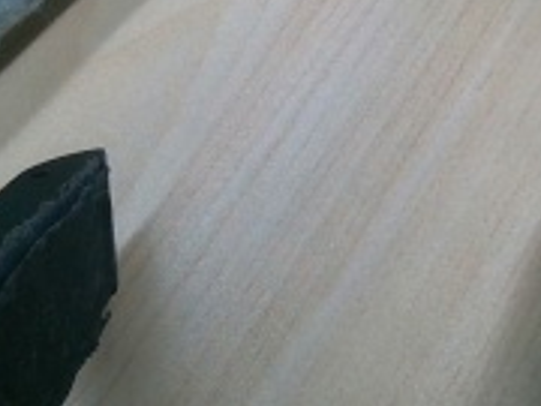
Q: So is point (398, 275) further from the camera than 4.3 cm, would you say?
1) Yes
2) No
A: 1)
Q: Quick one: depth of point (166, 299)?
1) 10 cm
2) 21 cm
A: 1)
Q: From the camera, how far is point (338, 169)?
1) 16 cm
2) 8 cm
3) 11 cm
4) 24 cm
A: 3)
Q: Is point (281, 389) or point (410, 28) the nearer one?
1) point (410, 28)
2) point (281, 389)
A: 2)
